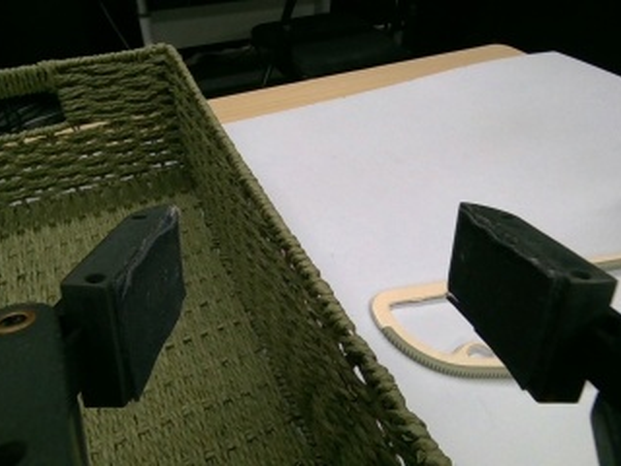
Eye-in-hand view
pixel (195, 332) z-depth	27.1cm
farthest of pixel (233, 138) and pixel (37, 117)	pixel (37, 117)
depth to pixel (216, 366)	25.6cm
